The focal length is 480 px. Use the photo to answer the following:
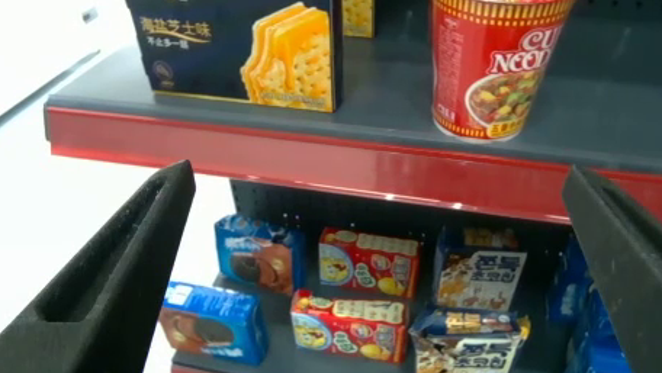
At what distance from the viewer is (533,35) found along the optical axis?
26.2 centimetres

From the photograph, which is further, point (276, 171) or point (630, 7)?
point (630, 7)

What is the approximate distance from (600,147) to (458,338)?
26.6cm

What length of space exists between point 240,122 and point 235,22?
69 mm

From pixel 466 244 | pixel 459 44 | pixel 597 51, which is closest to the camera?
pixel 459 44

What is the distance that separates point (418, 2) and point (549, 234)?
1.219ft

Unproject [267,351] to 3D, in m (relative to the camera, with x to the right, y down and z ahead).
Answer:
(-0.083, 0.220, 0.622)

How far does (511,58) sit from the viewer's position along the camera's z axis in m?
0.270

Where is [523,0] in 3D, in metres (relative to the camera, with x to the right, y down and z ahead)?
(0.100, -0.096, 0.247)

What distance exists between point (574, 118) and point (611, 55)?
145 millimetres

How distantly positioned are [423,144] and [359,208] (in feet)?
1.306

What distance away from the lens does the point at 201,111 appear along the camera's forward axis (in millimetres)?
330

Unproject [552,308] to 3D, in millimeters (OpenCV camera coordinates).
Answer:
(312, 172, 652)

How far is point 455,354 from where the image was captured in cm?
49.7

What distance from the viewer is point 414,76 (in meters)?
0.378

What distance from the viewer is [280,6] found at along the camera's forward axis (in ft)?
1.018

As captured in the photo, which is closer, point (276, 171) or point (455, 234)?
point (276, 171)

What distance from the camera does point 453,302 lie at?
2.058 ft

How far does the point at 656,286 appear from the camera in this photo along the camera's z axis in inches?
3.48

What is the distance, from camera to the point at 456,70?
28.7 cm

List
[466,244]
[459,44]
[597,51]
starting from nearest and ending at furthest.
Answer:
1. [459,44]
2. [597,51]
3. [466,244]

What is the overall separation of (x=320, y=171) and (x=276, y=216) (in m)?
0.425

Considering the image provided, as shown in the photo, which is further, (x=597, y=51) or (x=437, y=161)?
(x=597, y=51)
